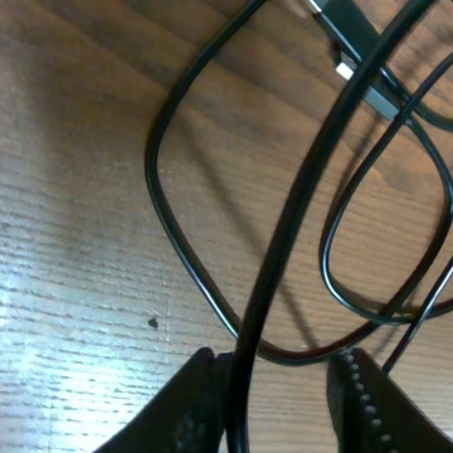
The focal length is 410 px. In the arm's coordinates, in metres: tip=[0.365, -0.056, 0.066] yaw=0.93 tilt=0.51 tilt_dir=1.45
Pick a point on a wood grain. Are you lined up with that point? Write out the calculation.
Wood grain: pixel (45, 316)
Going straight down, the gripper lands at: (198, 277)
Offset right in the picture ≈ -0.053 m
Offset up in the picture ≈ -0.009 m
Picture right, in the arm's axes = (cos(yaw), sin(yaw)) = (cos(0.93), sin(0.93)) = (0.598, 0.802)
Picture up, in the arm's axes = (-sin(yaw), cos(yaw)) = (-0.802, 0.598)
Move = offset right * picture right + offset up * picture up = -0.053 * (0.598, 0.802) + (-0.009) * (-0.802, 0.598) = (-0.024, -0.048) m
Goal = tip + move = (0.365, -0.056) + (-0.024, -0.048) = (0.341, -0.104) m
Distance to move = sqrt((-0.024)^2 + (-0.048)^2) = 0.054 m
Lined up (within 0.02 m)? 0.054 >= 0.02, so no
